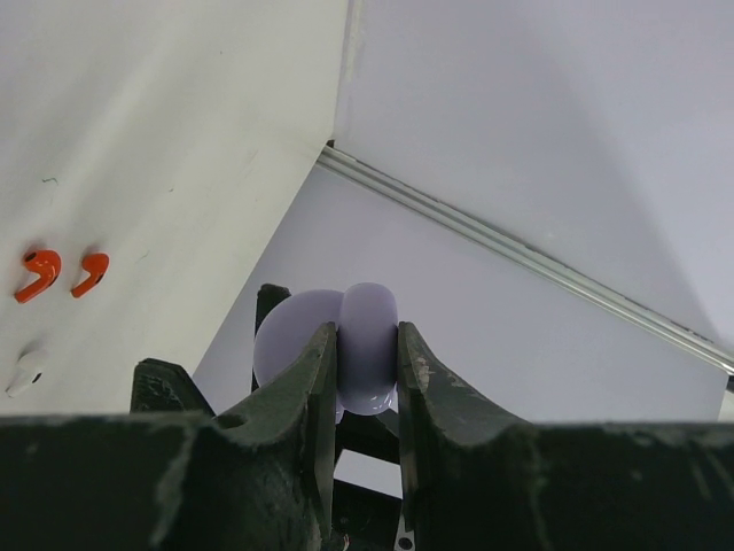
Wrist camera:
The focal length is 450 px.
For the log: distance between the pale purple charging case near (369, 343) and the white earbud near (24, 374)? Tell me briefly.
9.8 inches
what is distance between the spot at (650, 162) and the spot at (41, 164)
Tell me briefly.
roughly 24.4 inches
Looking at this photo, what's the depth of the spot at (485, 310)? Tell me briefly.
That's 33.0 inches.
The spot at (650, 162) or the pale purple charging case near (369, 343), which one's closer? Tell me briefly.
It's the pale purple charging case near (369, 343).
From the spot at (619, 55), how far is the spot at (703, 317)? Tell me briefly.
It's about 23.5 inches.
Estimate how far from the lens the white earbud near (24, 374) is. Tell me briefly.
10.4 inches from the camera.
